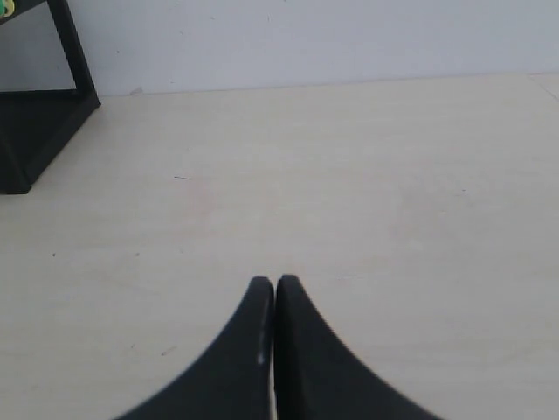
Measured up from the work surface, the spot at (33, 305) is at 0.0 centimetres.
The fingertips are 16.6 centimetres off the work surface.
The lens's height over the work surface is 26.3 centimetres.
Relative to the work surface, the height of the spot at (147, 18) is 11.2 centimetres.
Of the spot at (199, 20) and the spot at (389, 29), the spot at (389, 29) is lower.
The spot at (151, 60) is 5.3 centimetres above the work surface.
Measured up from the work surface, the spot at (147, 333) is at 0.0 centimetres.
